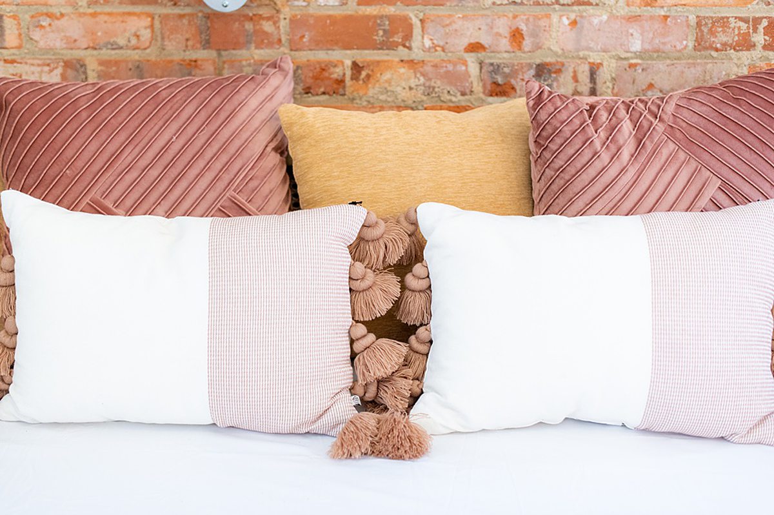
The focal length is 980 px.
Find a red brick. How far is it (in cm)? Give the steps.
Pixel: (485, 32)
Opposite edges: (422, 34), (549, 32)
Size in the image = sqrt((549 - 422)^2 + (34 - 32)^2) = 127 px
Actual size ≈ 20.6 cm
Depth = focal length * actual size / size in the image = 980 * 20.6 / 127 = 159.0 cm
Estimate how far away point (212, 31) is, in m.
1.596
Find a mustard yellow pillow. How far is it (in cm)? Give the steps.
Pixel: (411, 159)
Opposite edges: (291, 154), (527, 161)
Size in the image = sqrt((527 - 291)^2 + (161 - 154)^2) = 236 px
Actual size ≈ 33.3 cm
Depth = focal length * actual size / size in the image = 980 * 33.3 / 236 = 138.3 cm
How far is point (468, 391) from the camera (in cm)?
117.7
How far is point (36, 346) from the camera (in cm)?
118.2
